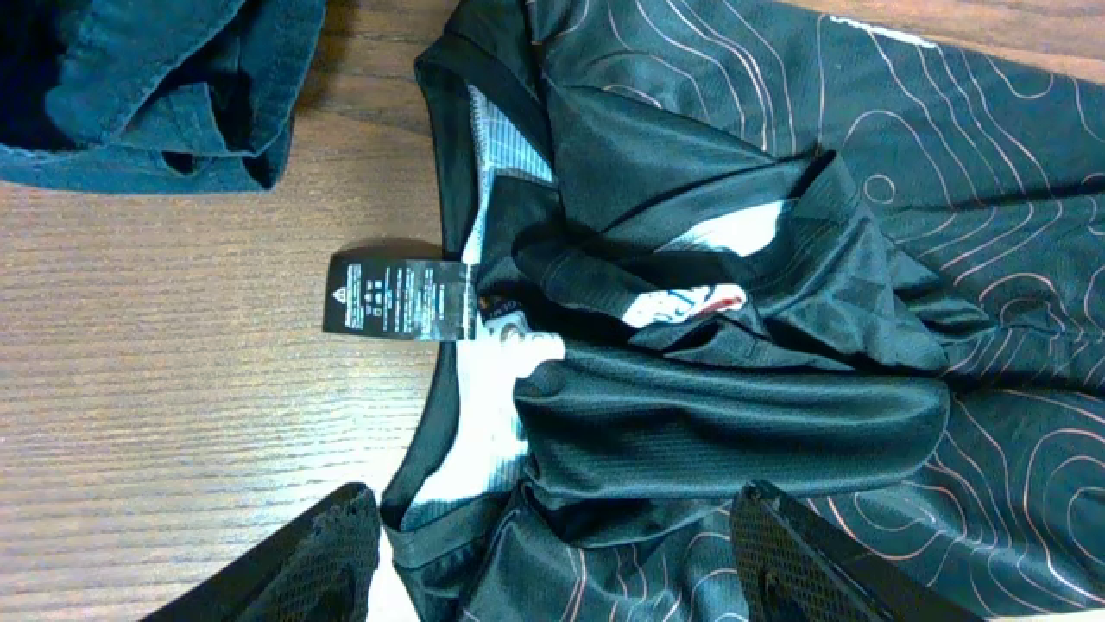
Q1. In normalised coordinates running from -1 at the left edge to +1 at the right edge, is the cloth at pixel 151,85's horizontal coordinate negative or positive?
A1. Negative

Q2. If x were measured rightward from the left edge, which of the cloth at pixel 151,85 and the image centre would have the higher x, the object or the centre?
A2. The centre

